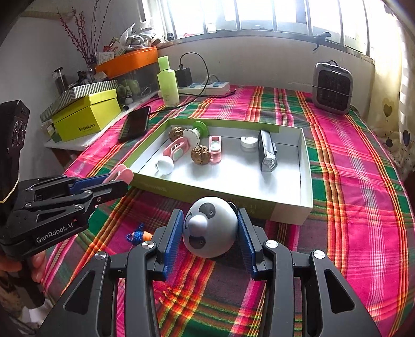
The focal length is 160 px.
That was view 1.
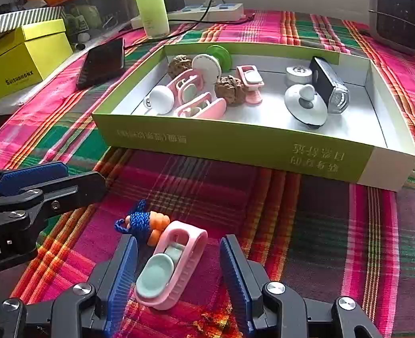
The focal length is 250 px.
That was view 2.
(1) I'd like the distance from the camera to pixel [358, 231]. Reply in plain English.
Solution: The depth is 12.8 cm.
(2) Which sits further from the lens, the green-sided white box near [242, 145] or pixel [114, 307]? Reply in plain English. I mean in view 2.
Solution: It's the green-sided white box near [242, 145].
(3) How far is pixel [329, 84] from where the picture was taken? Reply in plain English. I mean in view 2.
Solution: 18.6 cm or so.
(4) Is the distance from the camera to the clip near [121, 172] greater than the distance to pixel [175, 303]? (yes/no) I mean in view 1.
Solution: Yes
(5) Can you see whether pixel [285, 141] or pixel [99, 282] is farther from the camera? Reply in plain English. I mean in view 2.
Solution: Looks like pixel [285, 141].
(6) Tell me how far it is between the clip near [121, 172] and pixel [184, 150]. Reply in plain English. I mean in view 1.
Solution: About 12.3 cm.
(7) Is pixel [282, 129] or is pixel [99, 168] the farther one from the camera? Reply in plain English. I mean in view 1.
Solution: It would be pixel [99, 168].
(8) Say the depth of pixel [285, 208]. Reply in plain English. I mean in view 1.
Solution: That's 13.8 cm.
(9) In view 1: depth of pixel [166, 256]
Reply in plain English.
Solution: Estimated at 7.1 cm.
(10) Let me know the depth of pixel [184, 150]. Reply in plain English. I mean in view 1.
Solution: It's roughly 26.3 cm from the lens.
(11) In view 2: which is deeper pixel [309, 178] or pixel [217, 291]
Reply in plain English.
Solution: Pixel [309, 178] is the more distant one.
